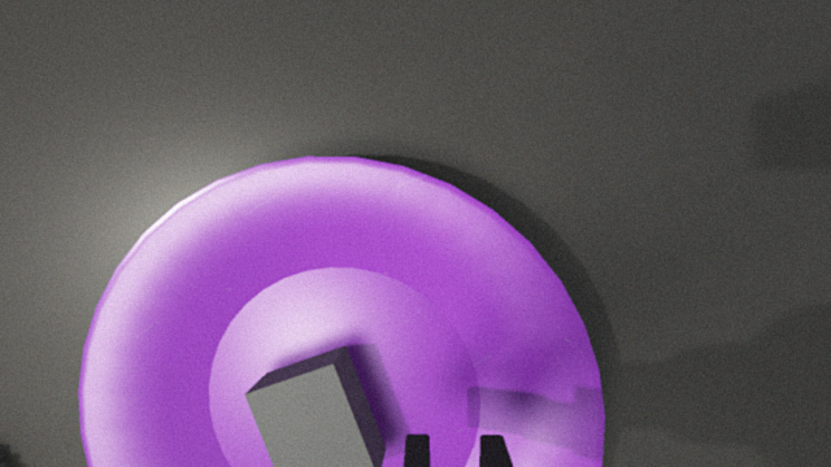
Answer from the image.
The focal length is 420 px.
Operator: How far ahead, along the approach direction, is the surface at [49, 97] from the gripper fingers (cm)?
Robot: Approximately 4.3 centimeters.
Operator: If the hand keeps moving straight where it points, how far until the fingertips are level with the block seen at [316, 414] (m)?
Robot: Around 0.015 meters to go.
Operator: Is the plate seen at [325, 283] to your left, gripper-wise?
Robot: yes
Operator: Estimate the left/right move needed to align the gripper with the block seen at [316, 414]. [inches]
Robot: 2.1 inches to the left or so.
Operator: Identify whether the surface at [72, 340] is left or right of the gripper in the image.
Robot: It's left for the surface at [72, 340].
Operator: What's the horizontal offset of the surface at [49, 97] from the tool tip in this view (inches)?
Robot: 6.9 inches to the left.
